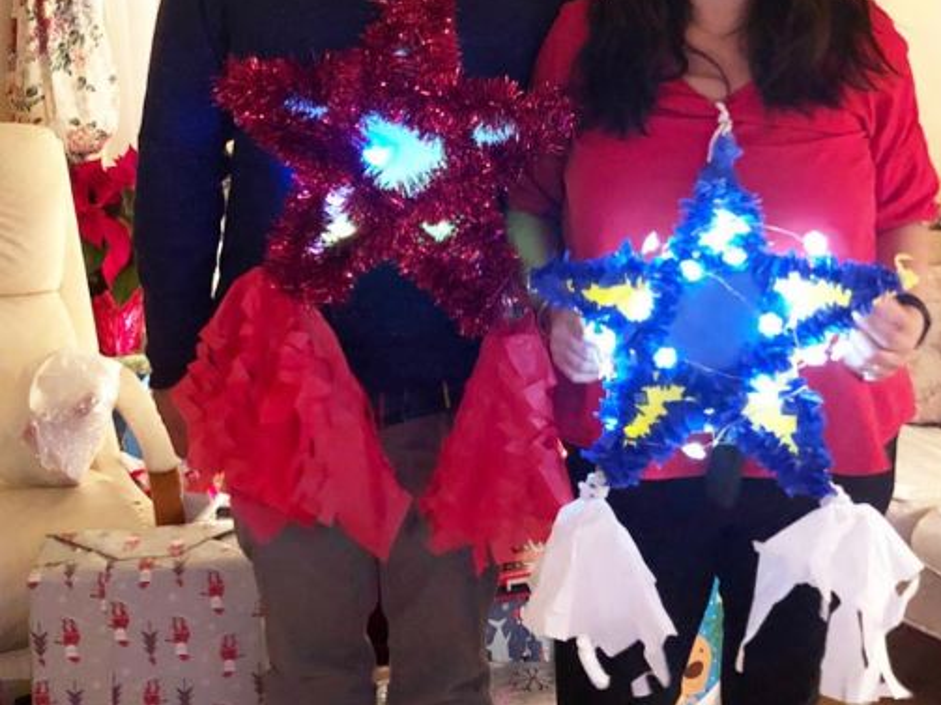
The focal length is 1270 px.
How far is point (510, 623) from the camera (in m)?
1.997
